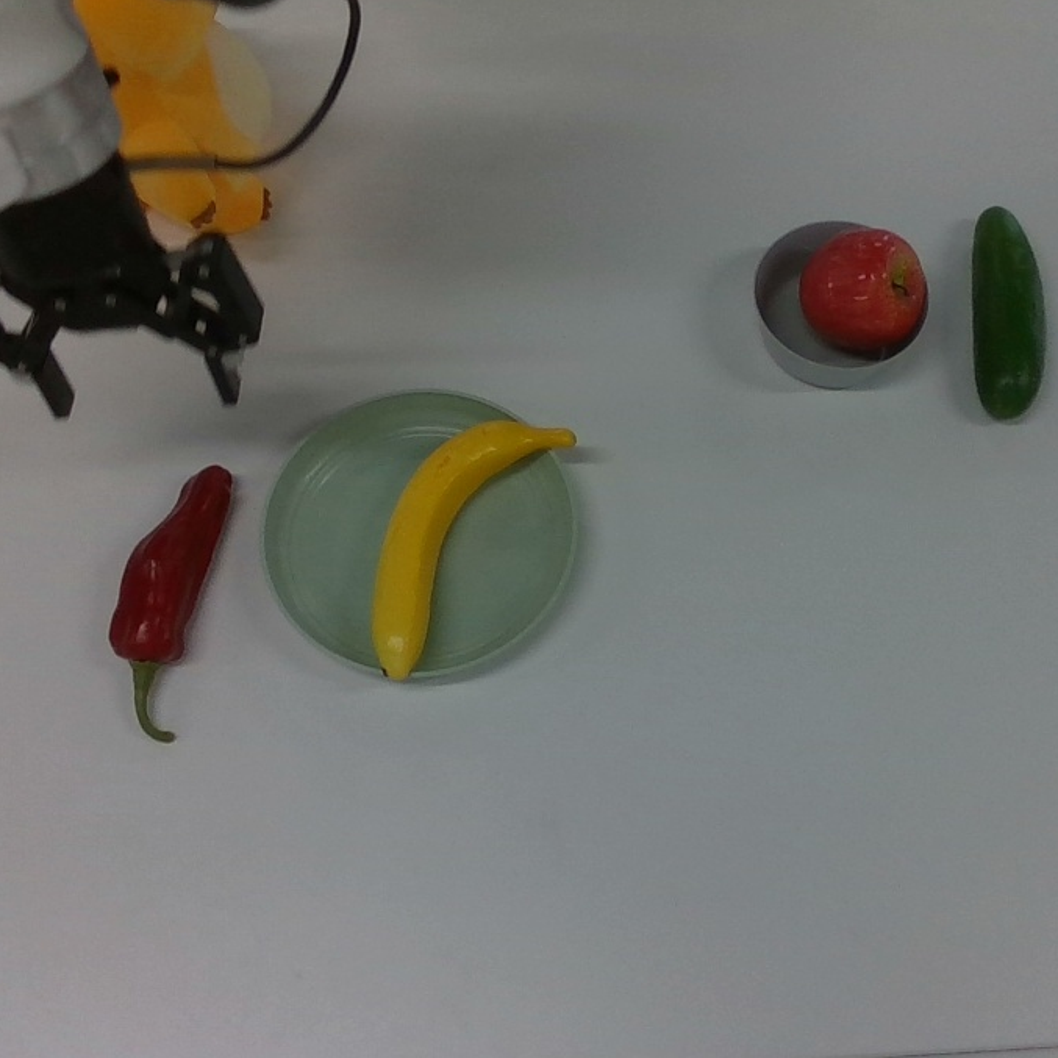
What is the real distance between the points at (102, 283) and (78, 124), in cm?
10.4
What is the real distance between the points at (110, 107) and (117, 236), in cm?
6.3
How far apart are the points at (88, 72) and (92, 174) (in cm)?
5.1
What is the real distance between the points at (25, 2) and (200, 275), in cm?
15.9
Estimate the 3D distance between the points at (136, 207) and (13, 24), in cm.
11.8
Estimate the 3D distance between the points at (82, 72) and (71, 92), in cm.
1.0
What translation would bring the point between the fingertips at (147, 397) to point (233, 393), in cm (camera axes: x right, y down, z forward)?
5.0, -0.2, -0.9
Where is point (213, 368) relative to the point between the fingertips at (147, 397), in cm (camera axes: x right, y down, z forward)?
4.5, -1.4, -3.0
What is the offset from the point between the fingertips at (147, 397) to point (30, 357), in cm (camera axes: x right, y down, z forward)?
-4.7, -1.8, -4.3
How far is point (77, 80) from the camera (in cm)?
59.8
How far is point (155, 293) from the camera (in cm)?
70.0
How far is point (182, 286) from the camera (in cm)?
72.5
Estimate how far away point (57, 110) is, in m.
0.595
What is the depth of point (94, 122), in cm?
61.5
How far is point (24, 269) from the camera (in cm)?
65.3
